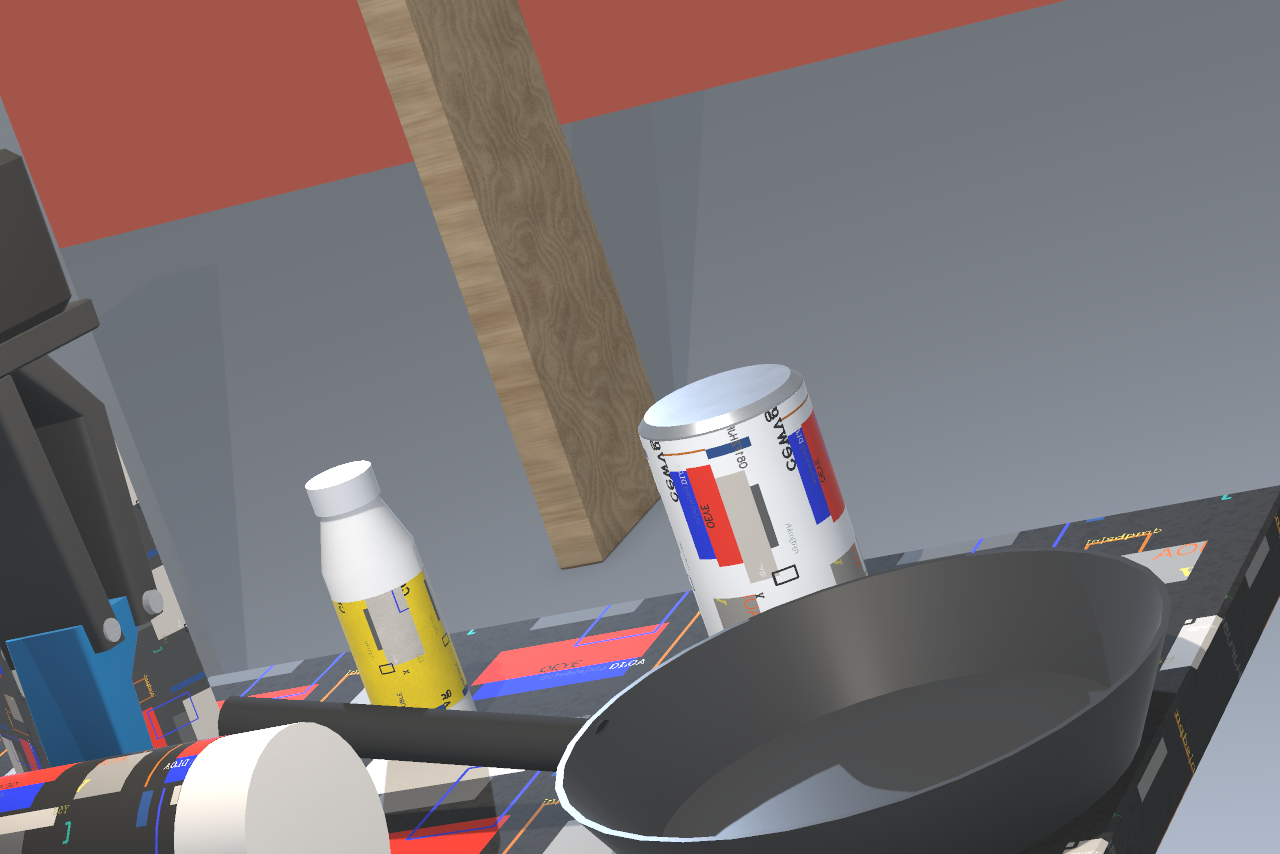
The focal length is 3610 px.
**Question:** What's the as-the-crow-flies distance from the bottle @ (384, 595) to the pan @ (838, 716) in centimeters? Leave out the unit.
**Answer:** 22

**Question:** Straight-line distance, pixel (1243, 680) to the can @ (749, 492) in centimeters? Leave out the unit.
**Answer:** 159

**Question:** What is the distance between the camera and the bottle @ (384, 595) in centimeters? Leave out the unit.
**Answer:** 155

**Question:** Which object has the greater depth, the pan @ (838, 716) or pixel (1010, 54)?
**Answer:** pixel (1010, 54)

